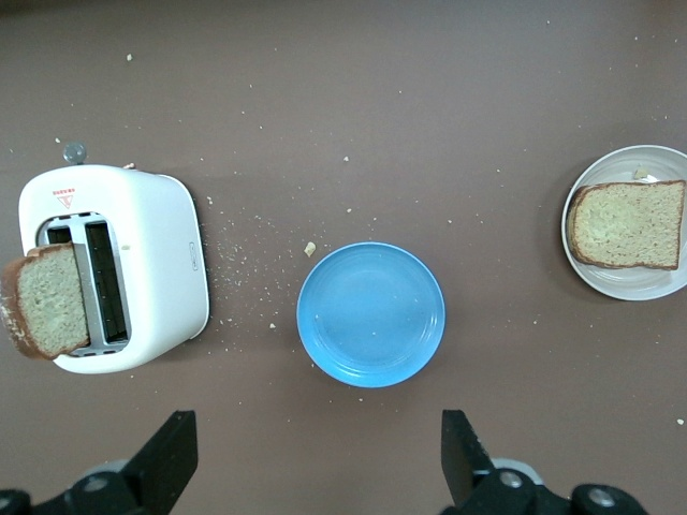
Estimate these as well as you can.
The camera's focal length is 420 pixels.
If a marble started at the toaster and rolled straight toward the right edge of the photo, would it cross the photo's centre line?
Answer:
Yes
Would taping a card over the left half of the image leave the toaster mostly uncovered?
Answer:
No
